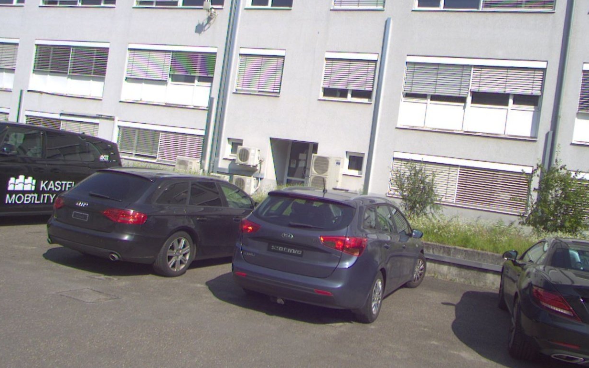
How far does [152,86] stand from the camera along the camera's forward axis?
64.2 ft

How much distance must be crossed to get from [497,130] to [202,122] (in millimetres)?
10629

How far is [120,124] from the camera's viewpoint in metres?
19.9

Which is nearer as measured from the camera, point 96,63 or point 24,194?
point 24,194

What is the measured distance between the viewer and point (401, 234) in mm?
6605

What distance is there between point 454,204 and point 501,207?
1419 mm

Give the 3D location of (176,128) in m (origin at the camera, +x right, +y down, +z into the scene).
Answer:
(-4.51, -2.06, 18.81)

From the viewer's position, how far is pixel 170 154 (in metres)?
18.9

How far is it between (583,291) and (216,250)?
525cm

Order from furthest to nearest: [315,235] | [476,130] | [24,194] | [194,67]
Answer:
[194,67]
[476,130]
[24,194]
[315,235]

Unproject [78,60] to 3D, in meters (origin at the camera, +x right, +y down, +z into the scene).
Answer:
(-10.60, -5.87, 24.47)

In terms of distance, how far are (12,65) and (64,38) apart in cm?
327

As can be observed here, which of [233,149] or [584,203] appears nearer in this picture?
[584,203]

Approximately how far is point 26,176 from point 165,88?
34.9 ft

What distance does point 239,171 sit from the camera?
57.4ft

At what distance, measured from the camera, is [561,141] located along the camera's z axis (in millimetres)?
13235

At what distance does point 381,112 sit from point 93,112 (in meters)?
12.3

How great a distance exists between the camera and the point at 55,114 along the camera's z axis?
842 inches

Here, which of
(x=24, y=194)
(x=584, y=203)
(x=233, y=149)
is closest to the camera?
(x=24, y=194)

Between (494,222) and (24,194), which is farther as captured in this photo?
(494,222)

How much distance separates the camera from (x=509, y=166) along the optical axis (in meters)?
13.8

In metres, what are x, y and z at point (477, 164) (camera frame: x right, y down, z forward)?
(5.69, -0.57, 14.19)

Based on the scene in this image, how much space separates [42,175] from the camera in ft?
31.1
